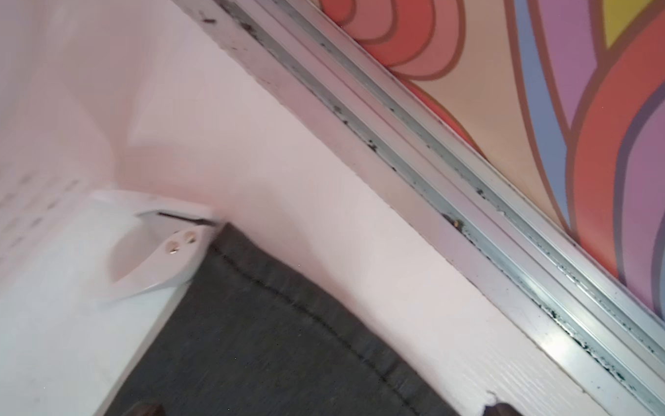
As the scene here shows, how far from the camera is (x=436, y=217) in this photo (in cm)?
19.8

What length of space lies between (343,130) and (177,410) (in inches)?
6.62

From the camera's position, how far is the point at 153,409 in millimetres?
85

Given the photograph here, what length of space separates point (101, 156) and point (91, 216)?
0.030 meters

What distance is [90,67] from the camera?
0.621 ft

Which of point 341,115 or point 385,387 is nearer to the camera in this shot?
point 385,387

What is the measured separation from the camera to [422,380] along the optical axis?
16.2cm

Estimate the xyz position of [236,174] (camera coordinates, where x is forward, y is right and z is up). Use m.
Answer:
(0.180, -0.052, 0.016)

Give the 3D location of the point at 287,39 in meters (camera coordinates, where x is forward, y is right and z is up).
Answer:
(0.223, -0.029, 0.101)

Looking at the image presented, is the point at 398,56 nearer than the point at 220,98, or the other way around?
the point at 220,98

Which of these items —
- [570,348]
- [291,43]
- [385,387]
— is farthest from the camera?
[291,43]

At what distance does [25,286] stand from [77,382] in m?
0.054

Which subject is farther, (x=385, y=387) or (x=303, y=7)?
(x=303, y=7)

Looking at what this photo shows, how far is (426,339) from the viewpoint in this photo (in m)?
0.166

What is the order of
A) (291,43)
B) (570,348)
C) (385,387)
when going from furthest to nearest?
(291,43) → (570,348) → (385,387)

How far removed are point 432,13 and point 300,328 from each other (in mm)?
166

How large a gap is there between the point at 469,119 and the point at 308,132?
103mm

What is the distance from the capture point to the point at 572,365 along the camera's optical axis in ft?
0.590

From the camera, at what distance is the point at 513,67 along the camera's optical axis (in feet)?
0.536

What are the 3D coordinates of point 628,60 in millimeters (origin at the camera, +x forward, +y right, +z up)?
(124, 109, 50)

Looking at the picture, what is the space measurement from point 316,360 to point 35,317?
0.473 feet

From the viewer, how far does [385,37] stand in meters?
0.218

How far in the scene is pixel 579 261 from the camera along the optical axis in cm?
20.7
